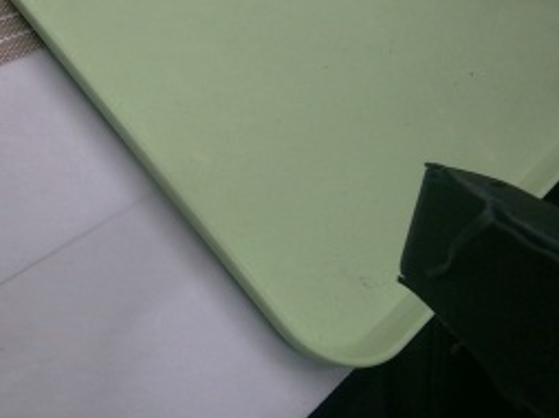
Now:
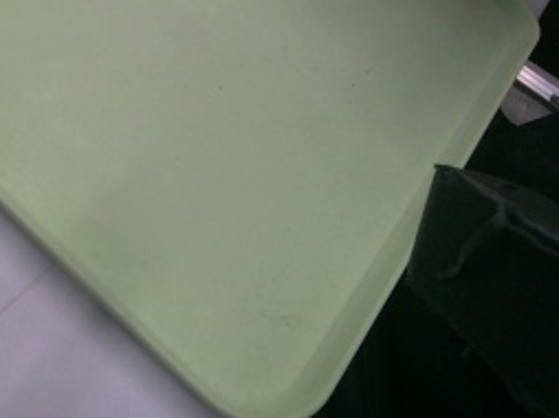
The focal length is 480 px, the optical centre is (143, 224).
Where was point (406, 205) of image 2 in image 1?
hidden
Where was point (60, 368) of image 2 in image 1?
[152, 278]
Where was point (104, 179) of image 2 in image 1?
[210, 126]
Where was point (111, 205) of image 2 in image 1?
[213, 149]
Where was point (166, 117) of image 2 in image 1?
[271, 83]
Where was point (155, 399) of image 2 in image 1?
[233, 322]
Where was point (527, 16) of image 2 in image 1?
out of view
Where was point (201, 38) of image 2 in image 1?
[312, 19]
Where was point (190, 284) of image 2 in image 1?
[277, 230]
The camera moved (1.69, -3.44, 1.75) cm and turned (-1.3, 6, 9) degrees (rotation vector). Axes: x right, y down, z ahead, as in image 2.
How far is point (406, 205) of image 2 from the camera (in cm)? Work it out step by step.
In image 1: hidden, so can't triangulate
Estimated depth ≈ 24.3 cm
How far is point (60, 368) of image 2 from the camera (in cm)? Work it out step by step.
In image 1: (152, 278)
Lens distortion: small
With the camera's turn undone = (152, 278) rotated by (1.3, -6, -9) degrees = (109, 269)
Parallax in y = 269 - 368 = -99 px
Pixels from centre = 269 - 224 = 45 px
Depth = (focal length * move down - pixels from centre * move ahead) / parallax = (480 * (-3.44) - 45 * 1.75) / (-99) = (-1651.2 - 78.75) / (-99) = -1729.95 / (-99) = 17.5 cm
